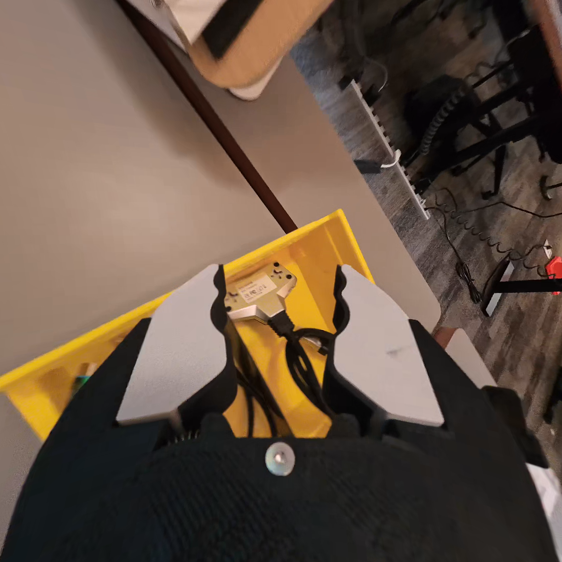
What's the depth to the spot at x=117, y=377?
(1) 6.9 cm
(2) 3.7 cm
(1)

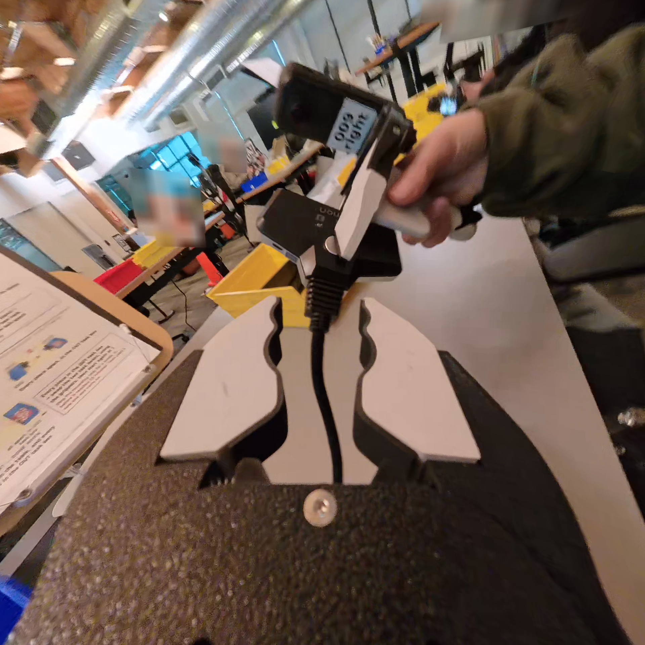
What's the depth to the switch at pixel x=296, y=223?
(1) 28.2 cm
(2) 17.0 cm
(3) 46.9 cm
(2)

